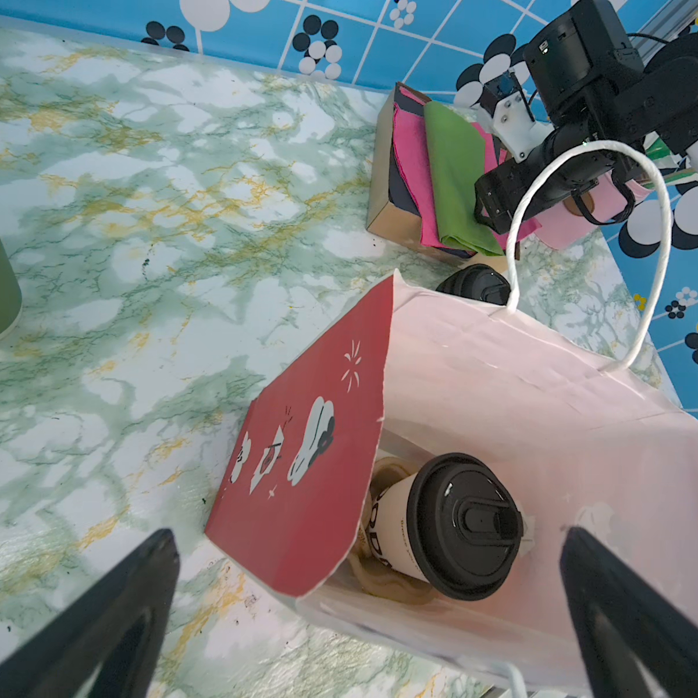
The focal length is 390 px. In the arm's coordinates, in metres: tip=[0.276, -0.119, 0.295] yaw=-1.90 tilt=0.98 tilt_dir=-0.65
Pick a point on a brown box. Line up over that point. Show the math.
Brown box: at (388, 223)
Where the gripper would land: (327, 544)
Gap right in the image: about 0.148 m
Gap up in the image: about 0.313 m
Image right, in the arm's axes = (cos(yaw), sin(yaw)) = (cos(-1.90), sin(-1.90)) = (-0.323, -0.946)
Image up, in the arm's axes = (-sin(yaw), cos(yaw)) = (0.946, -0.323)
Move = gap right * image right + gap up * image up = 0.148 * (-0.323, -0.946) + 0.313 * (0.946, -0.323) = (0.248, -0.241) m
Target = tip + move = (0.276, -0.119) + (0.248, -0.241) = (0.524, -0.360) m
Distance to move = sqrt(0.248^2 + (-0.241)^2) = 0.346 m
Lined up to begin with (within 0.02 m)? 0.346 >= 0.02, so no
